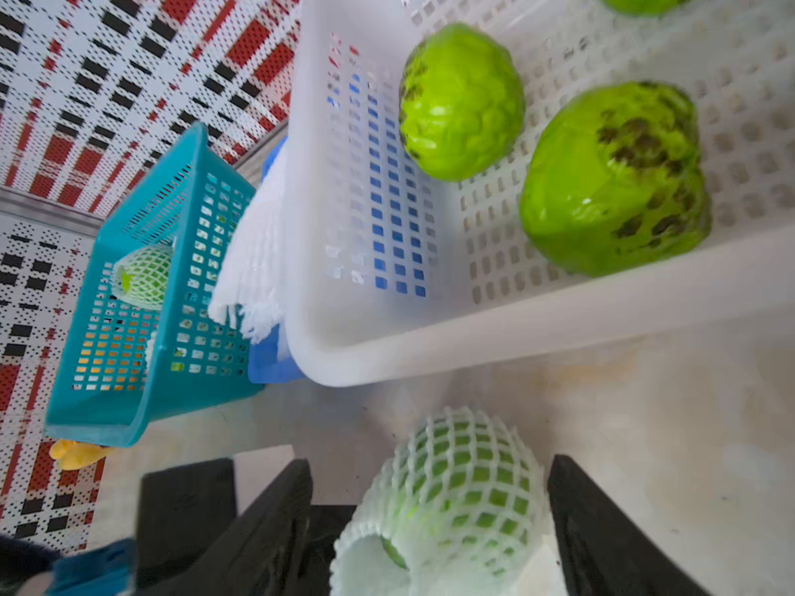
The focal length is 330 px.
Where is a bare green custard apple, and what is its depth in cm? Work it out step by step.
Pixel: (462, 90)
Opposite edges: (401, 138), (513, 66)
Apparent span = √((513 − 401)² + (138 − 66)²) = 133 px
Physical span ≈ 6.9 cm
Distance from the camera = focal length × physical span / apparent span = 330 × 6.9 / 133 = 17.1 cm
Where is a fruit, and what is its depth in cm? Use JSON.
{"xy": [615, 201], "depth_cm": 11.4}
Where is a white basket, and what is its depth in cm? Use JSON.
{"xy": [787, 69], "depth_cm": 14.5}
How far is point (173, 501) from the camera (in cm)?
9.9
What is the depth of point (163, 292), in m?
0.450
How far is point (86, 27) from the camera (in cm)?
37.4
